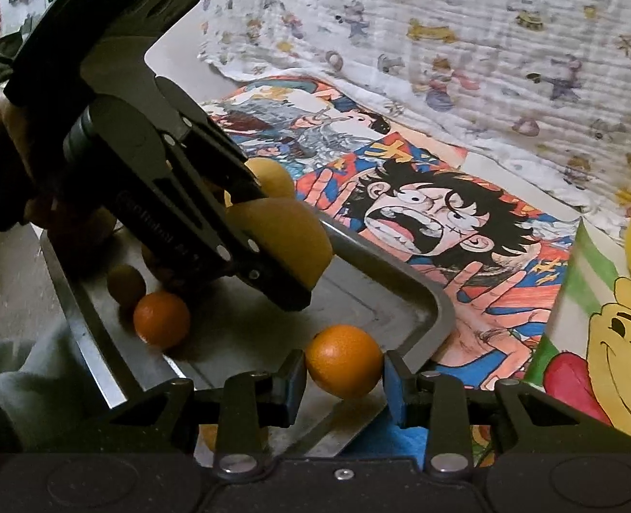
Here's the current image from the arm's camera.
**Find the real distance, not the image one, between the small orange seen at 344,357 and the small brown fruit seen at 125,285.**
5.8 inches

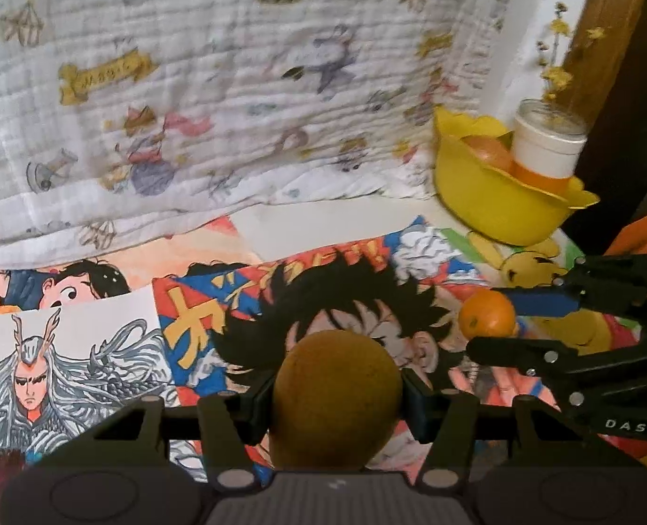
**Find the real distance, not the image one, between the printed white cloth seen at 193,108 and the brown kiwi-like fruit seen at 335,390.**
9.0 inches

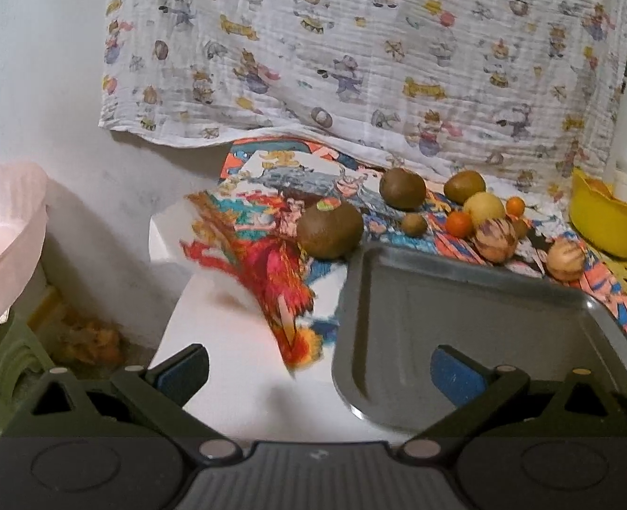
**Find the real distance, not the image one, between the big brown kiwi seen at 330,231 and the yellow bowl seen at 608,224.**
19.6 inches

